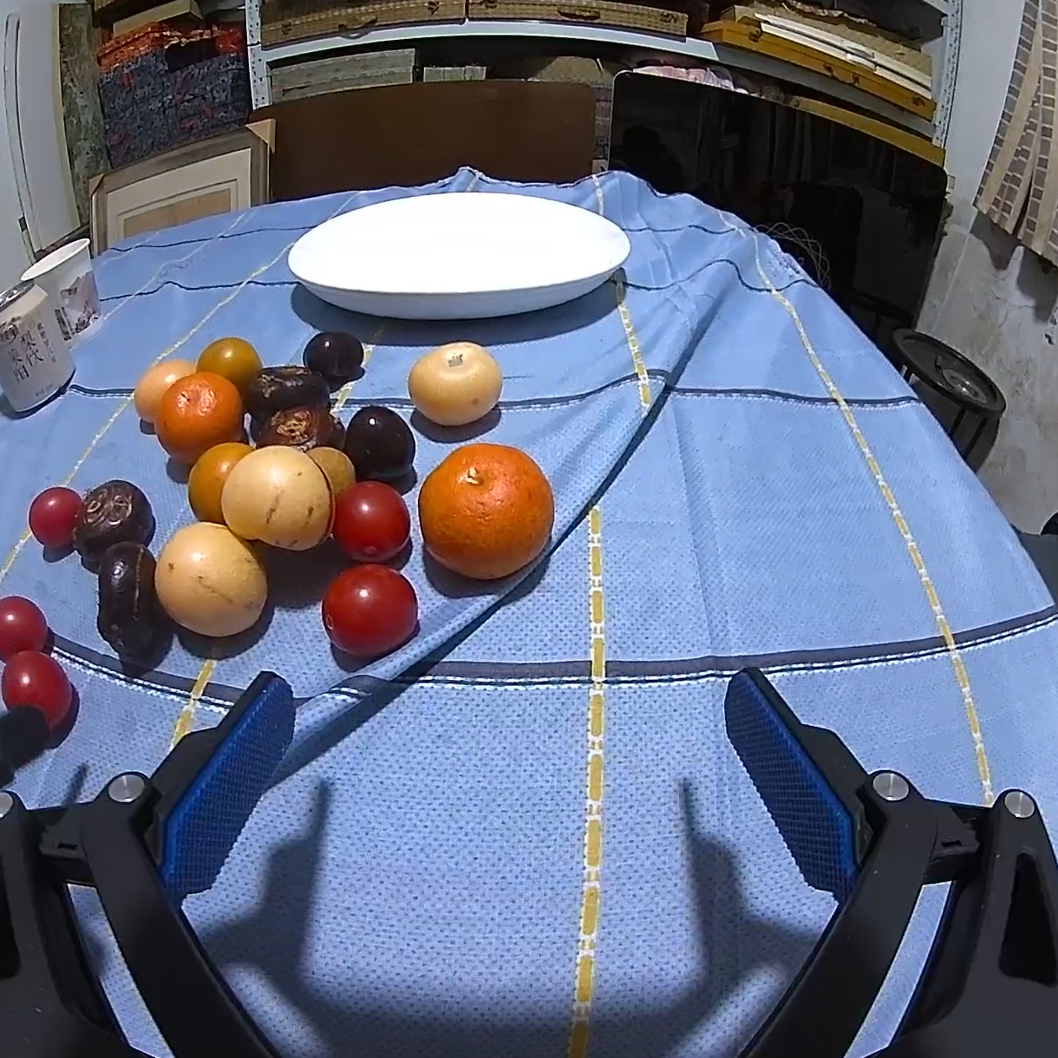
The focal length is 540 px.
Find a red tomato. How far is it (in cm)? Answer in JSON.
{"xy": [371, 604], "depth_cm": 15.8}
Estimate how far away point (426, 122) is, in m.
1.041
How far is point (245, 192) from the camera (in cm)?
107.4
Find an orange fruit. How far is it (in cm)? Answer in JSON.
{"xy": [487, 502], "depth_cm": 17.0}
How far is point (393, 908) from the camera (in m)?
0.116
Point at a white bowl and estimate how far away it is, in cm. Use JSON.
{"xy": [448, 256], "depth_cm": 39.8}
